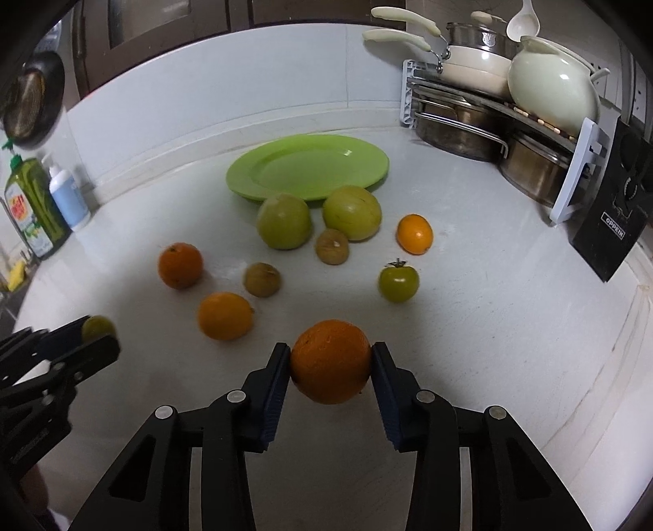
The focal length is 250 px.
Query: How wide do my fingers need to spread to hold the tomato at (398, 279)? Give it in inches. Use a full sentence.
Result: In reality, the tomato at (398, 279) is 1.1 in wide.
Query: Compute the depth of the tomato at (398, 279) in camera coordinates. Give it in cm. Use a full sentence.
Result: Seen from the camera, the tomato at (398, 279) lies at a depth of 16.7 cm.
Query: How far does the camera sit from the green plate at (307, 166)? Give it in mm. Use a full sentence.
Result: The camera sees the green plate at (307, 166) at a depth of 328 mm.
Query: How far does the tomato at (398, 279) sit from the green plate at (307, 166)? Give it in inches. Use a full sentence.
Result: The actual distance between the green plate at (307, 166) and the tomato at (398, 279) is close to 9.4 in.
